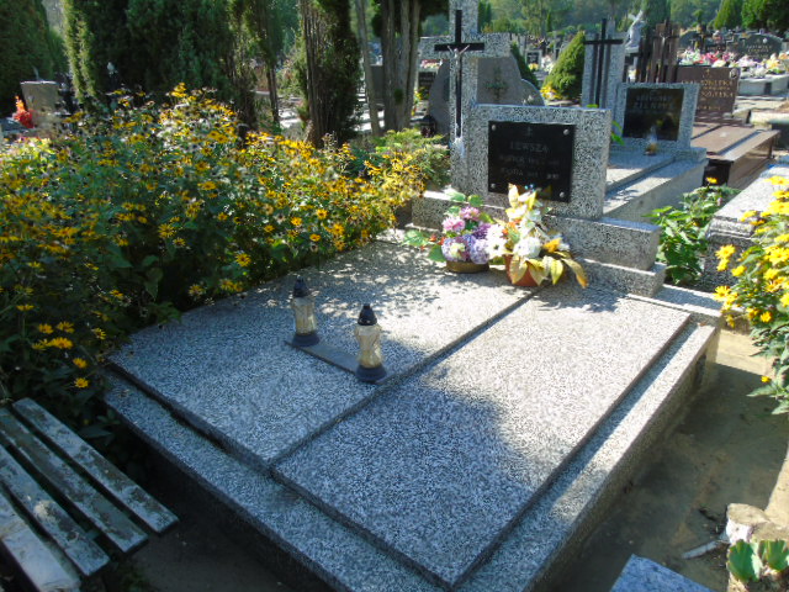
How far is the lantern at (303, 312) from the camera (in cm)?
246.0
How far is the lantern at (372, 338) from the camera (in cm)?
189.7
